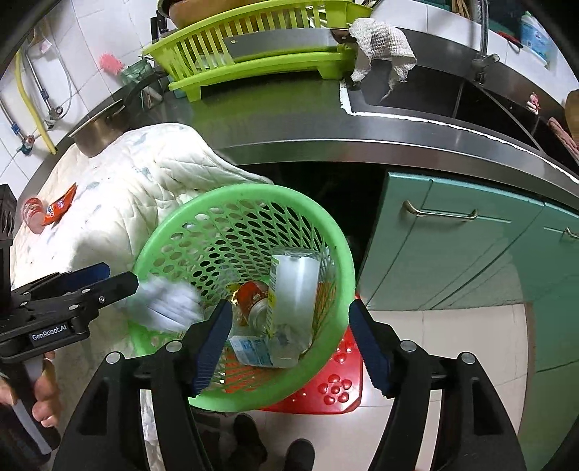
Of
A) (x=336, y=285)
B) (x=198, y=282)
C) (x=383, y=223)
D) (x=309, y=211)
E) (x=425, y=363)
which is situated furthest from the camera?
(x=198, y=282)

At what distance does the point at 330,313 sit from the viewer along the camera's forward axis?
0.643ft

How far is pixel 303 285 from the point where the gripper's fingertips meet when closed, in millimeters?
139

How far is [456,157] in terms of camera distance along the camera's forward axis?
0.19 meters

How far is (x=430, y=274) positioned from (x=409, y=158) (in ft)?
1.17

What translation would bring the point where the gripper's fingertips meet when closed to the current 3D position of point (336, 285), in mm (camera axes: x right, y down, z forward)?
(45, 0, 78)

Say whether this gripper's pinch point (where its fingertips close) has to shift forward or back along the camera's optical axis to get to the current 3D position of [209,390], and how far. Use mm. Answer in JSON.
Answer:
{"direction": "forward", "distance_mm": 47}

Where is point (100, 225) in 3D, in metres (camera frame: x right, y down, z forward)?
(-0.236, -0.027, 0.206)

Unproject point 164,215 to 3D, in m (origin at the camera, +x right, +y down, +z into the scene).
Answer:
(-0.182, -0.046, 0.289)

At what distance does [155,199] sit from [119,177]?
0.238 feet

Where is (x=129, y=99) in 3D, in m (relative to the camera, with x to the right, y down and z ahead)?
(-0.373, -0.346, 0.336)

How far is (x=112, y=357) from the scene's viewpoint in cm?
6.0

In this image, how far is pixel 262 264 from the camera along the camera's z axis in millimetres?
421

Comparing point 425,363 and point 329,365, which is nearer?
point 425,363

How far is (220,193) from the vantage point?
287mm

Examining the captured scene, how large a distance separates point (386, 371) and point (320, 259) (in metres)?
0.21

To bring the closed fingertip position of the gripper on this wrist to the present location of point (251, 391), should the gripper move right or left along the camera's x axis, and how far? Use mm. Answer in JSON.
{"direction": "left", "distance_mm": 33}

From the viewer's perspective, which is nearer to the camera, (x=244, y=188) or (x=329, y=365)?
(x=244, y=188)

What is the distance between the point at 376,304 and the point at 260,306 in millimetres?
540

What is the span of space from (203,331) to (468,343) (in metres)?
1.05

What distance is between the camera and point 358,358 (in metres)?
0.37

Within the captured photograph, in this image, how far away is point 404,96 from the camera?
0.830ft

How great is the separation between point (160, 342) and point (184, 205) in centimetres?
18.7

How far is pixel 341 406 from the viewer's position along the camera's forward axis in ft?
1.07

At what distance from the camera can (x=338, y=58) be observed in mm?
266

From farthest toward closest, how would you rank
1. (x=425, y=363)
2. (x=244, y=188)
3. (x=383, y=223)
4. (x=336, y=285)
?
(x=383, y=223)
(x=244, y=188)
(x=336, y=285)
(x=425, y=363)

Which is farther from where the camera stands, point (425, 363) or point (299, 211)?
point (299, 211)
